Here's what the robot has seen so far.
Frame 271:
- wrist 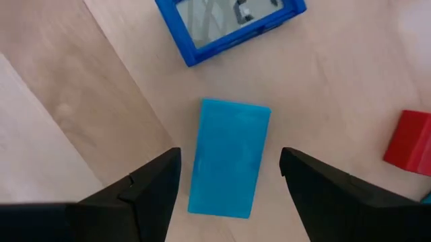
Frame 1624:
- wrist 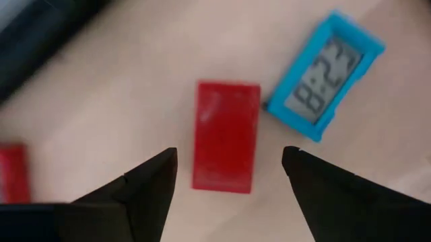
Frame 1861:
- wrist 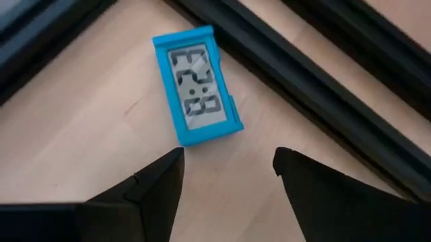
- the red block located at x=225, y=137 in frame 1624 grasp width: 3.4 centimetres
